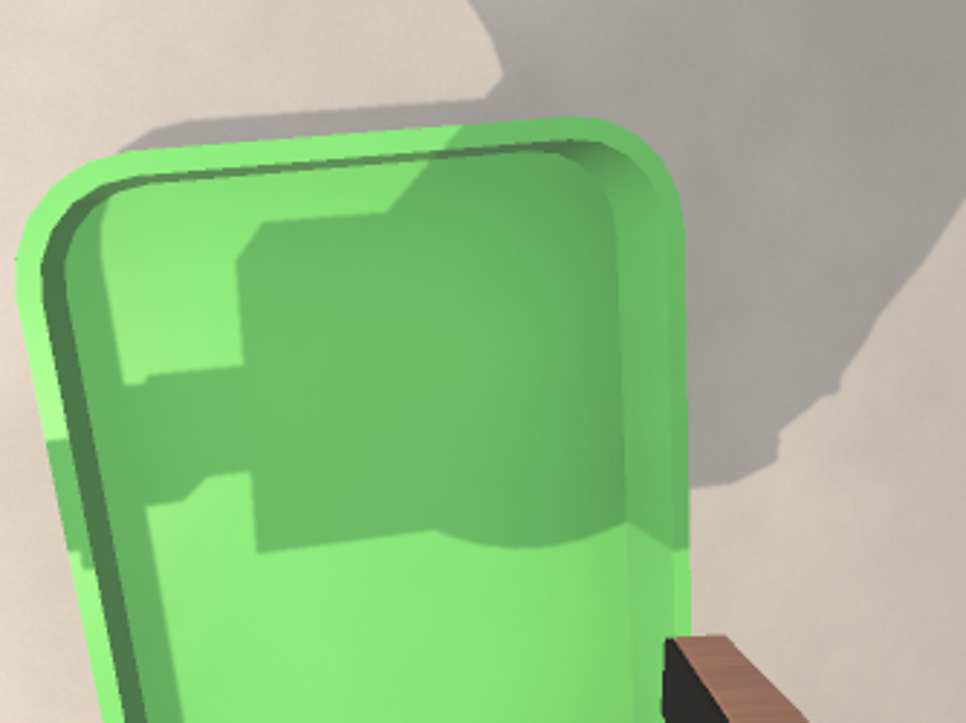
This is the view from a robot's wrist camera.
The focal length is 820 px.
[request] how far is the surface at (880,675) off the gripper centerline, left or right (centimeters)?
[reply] Right by 15.0 cm
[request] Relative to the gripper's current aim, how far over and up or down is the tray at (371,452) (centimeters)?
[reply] Right by 0.5 cm, up by 1.3 cm
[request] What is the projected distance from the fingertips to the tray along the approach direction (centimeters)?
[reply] Approx. 7.6 cm
